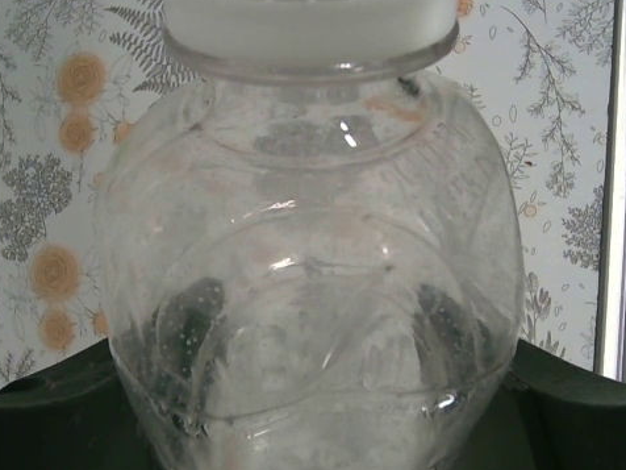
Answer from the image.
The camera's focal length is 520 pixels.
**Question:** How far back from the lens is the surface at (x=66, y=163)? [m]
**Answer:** 0.385

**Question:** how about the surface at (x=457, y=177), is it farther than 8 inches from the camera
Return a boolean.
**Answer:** True

